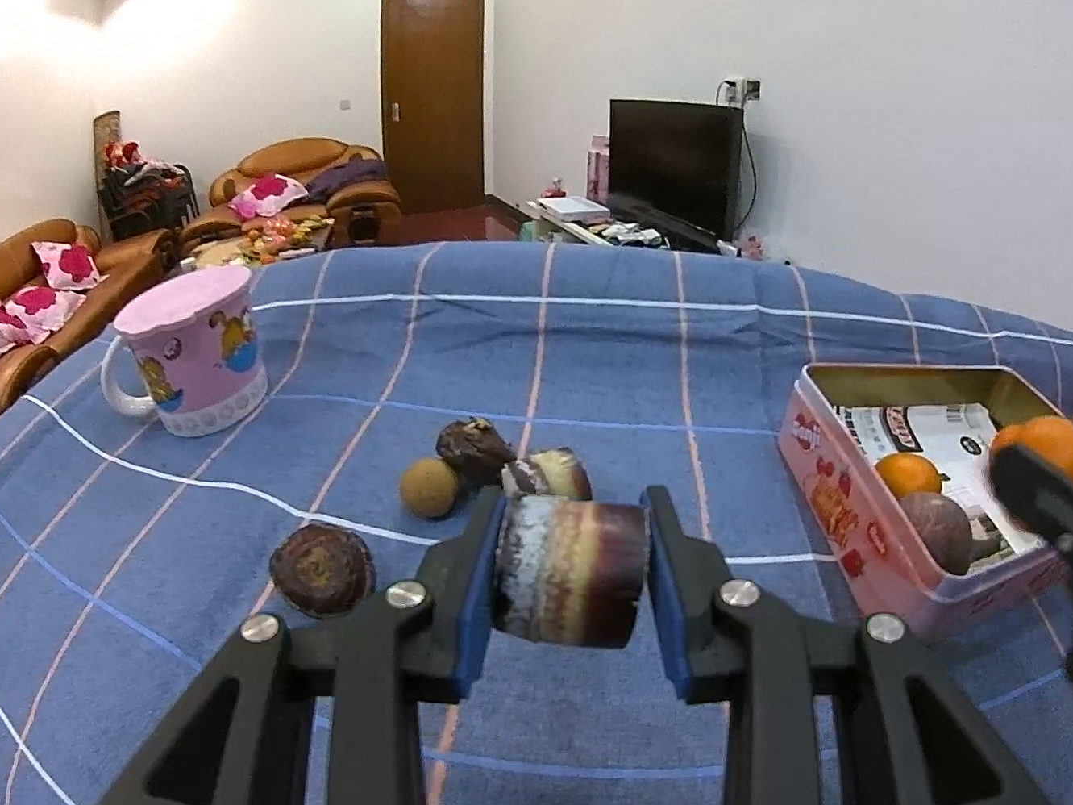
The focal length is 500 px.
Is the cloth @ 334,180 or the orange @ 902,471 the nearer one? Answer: orange
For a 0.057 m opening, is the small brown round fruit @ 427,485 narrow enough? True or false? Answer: true
